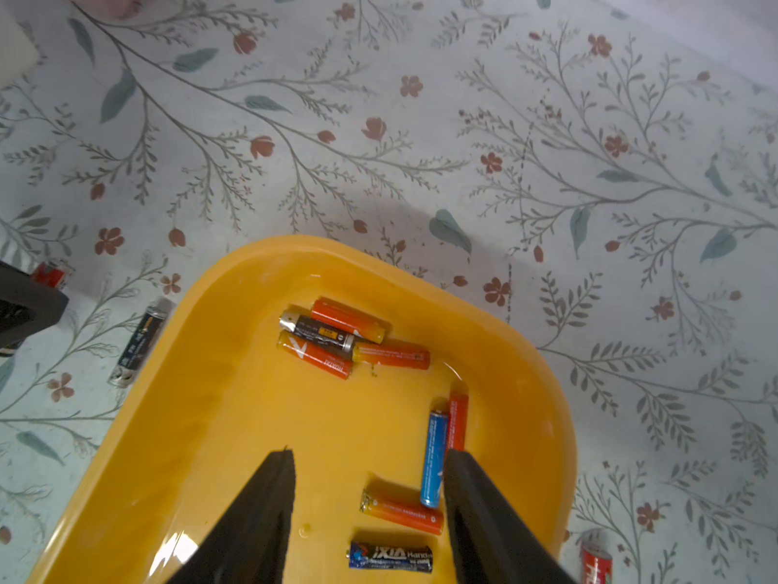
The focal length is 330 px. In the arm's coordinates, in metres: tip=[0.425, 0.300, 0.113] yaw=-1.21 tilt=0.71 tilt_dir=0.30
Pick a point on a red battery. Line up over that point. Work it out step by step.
Red battery: pixel (597, 558)
Going straight down, the gripper lands at: (361, 425)
Gap right in the image ≈ 0.124 m
Gap up in the image ≈ -0.060 m
Image right, in the arm's axes = (cos(yaw), sin(yaw)) = (cos(-1.21), sin(-1.21)) = (0.353, -0.936)
Image up, in the arm's axes = (-sin(yaw), cos(yaw)) = (0.936, 0.353)
Move = gap right × image right + gap up × image up = 0.124 × (0.353, -0.936) + (-0.060) × (0.936, 0.353) = (-0.012, -0.137) m
New position = tip + move = (0.425, 0.300) + (-0.012, -0.137) = (0.413, 0.163) m
Distance to move = √((-0.012)² + (-0.137)²) = 0.138 m
Already lined up (within 0.02 m)? 0.138 ≥ 0.02, so no
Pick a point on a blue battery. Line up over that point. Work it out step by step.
Blue battery: pixel (438, 427)
Going straight down, the gripper lands at: (361, 425)
Gap right in the image ≈ 0.042 m
Gap up in the image ≈ 0.000 m
Image right, in the arm's axes = (cos(yaw), sin(yaw)) = (cos(-1.21), sin(-1.21)) = (0.353, -0.936)
Image up, in the arm's axes = (-sin(yaw), cos(yaw)) = (0.936, 0.353)
Move = gap right × image right + gap up × image up = 0.042 × (0.353, -0.936) + 0.000 × (0.936, 0.353) = (0.015, -0.039) m
New position = tip + move = (0.425, 0.300) + (0.015, -0.039) = (0.440, 0.261) m
Distance to move = √(0.015² + (-0.039)²) = 0.042 m
Already lined up (within 0.02 m)? 0.042 ≥ 0.02, so no
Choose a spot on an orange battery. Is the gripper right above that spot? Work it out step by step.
Orange battery: pixel (295, 345)
Going straight down, the gripper lands at: (361, 425)
Gap right in the image ≈ -0.036 m
Gap up in the image ≈ 0.039 m
Image right, in the arm's axes = (cos(yaw), sin(yaw)) = (cos(-1.21), sin(-1.21)) = (0.353, -0.936)
Image up, in the arm's axes = (-sin(yaw), cos(yaw)) = (0.936, 0.353)
Move = gap right × image right + gap up × image up = -0.036 × (0.353, -0.936) + 0.039 × (0.936, 0.353) = (0.024, 0.047) m
New position = tip + move = (0.425, 0.300) + (0.024, 0.047) = (0.449, 0.347) m
Distance to move = √(0.024² + 0.047²) = 0.053 m
Lined up (within 0.02 m)? 0.053 ≥ 0.02, so no
